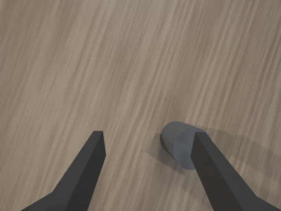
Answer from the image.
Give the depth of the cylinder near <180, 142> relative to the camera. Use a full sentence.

In camera coordinates, the cylinder near <180, 142> has a depth of 10.6 cm.

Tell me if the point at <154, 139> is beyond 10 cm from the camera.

yes

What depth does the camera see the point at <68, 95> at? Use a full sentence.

The point at <68, 95> is at a depth of 12.2 cm.

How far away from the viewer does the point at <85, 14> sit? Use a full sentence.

Measured from the camera, the point at <85, 14> is 12.2 cm away.

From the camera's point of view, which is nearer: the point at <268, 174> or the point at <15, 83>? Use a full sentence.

Comparing the point at <268, 174> with the point at <15, 83>, the nearer to the camera is the point at <15, 83>.

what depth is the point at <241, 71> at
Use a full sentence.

The point at <241, 71> lies at roughly 15.2 cm from the camera.

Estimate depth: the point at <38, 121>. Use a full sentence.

From the lens, the point at <38, 121> is about 11.8 cm away.

